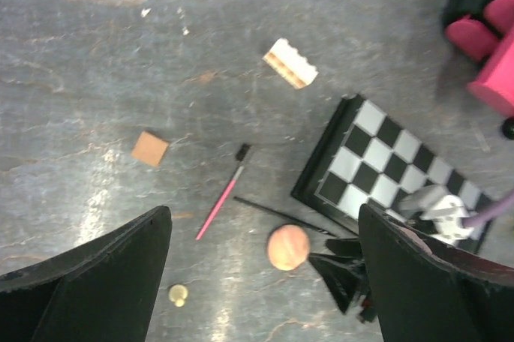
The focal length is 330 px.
1. What's the camera depth reading for the black knob @ (513, 127)? I need it in millimetres.
405 mm
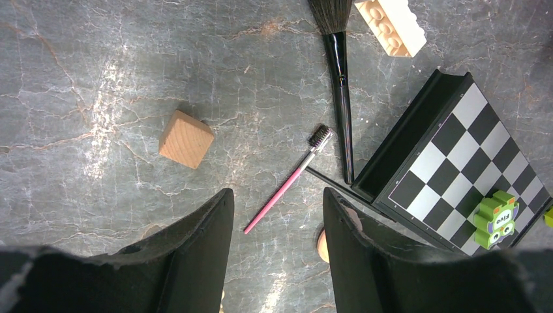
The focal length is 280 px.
2. What's the camera depth reading for the green toy block @ (494, 218)? I need it in millimetres.
343 mm
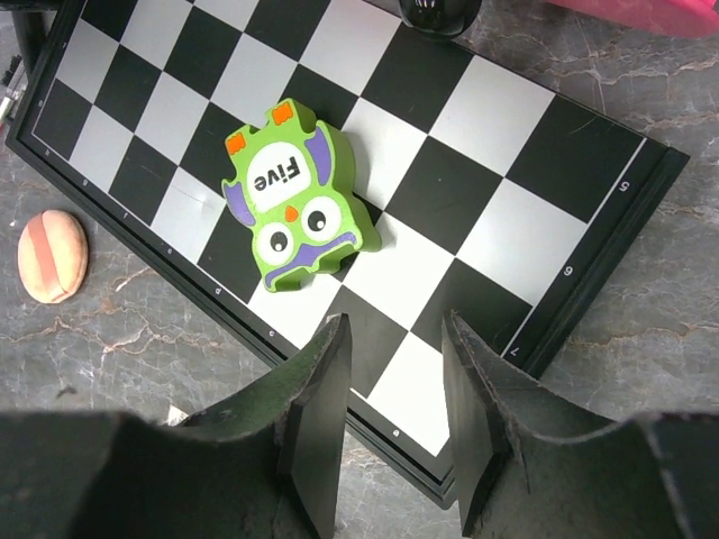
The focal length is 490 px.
3. What's the camera depth reading for the chequered board @ (503, 174)? I need it in millimetres.
184 mm
